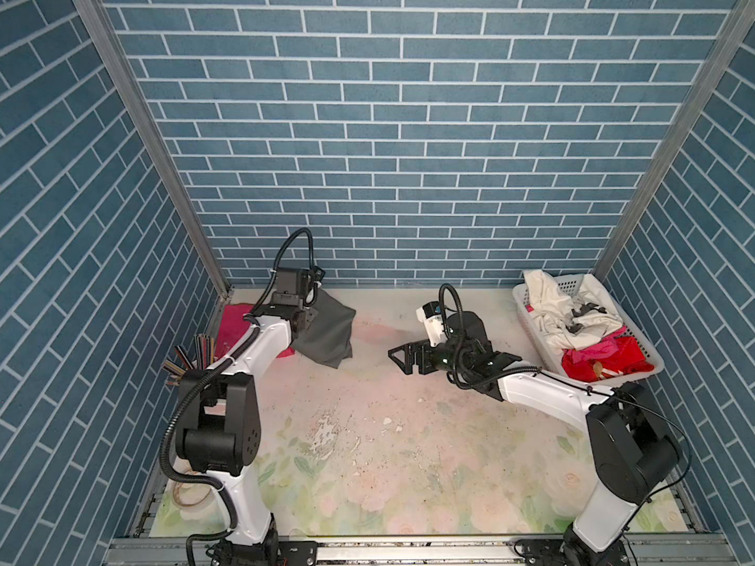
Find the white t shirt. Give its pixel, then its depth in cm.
(580, 320), 102.0 cm
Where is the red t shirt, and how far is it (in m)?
(630, 359), 0.956 m
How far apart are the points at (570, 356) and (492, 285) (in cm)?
37.0
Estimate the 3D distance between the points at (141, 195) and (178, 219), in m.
0.160
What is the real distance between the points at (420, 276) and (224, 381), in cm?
82.0
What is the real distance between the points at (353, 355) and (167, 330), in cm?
47.3
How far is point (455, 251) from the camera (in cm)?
116.2
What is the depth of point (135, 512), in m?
0.851
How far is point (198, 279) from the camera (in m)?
1.138
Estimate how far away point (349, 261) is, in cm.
119.6
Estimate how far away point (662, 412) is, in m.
0.964
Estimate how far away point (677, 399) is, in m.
0.910
